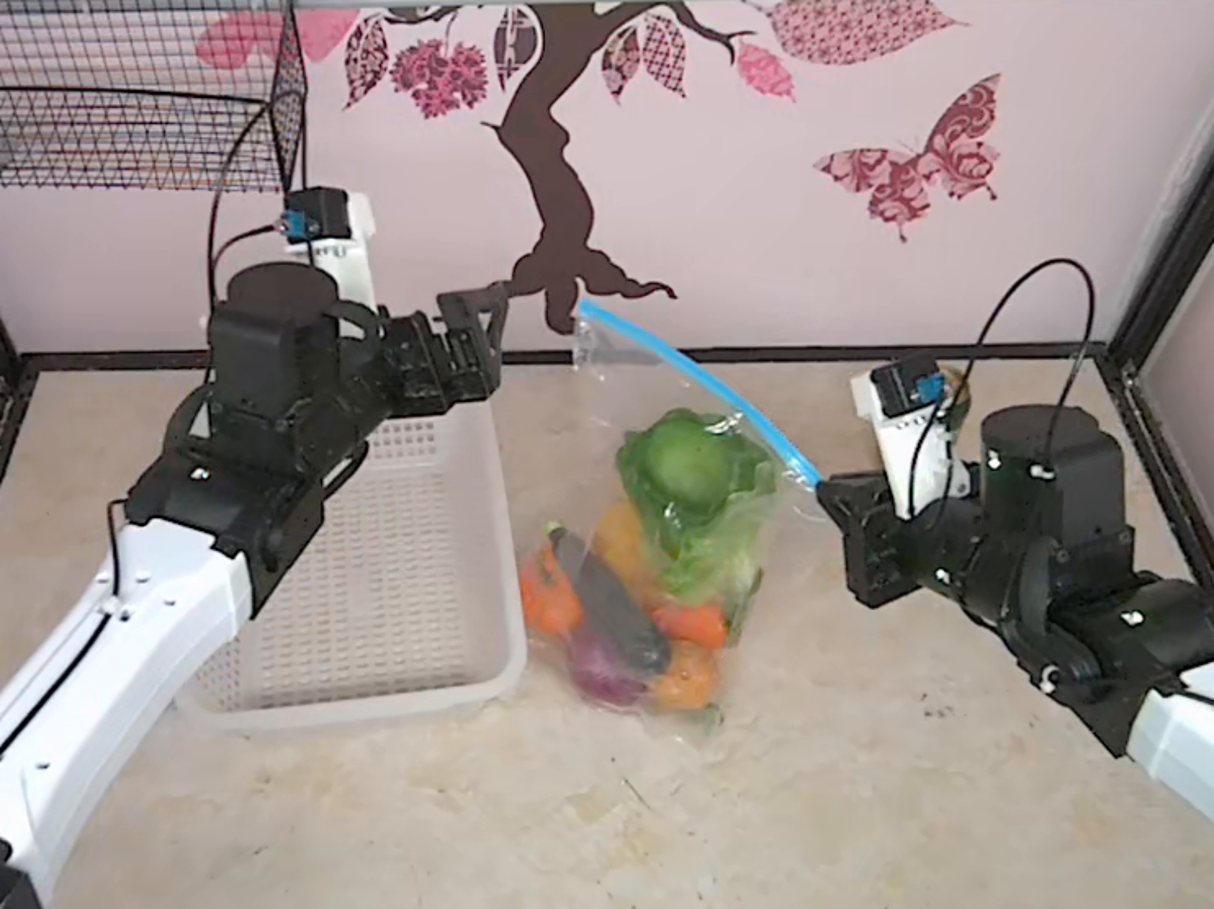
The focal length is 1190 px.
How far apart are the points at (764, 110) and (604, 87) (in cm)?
14.9
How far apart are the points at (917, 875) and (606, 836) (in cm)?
23.5
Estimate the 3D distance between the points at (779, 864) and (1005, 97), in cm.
70.3
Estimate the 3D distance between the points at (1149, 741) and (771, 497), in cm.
33.2
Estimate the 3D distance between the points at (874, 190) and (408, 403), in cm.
63.6
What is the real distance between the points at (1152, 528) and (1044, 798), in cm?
32.1
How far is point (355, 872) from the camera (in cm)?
90.6
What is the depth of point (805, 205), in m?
1.15
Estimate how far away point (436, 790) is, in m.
0.94
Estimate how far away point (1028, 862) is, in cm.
90.8
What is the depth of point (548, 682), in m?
0.98
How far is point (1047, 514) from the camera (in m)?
0.60
